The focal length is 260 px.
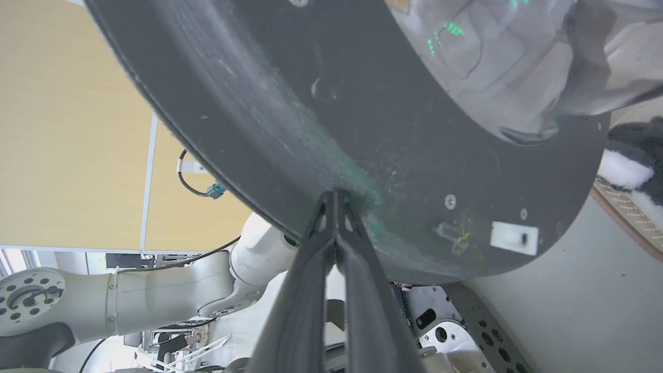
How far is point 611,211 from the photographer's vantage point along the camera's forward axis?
322 mm
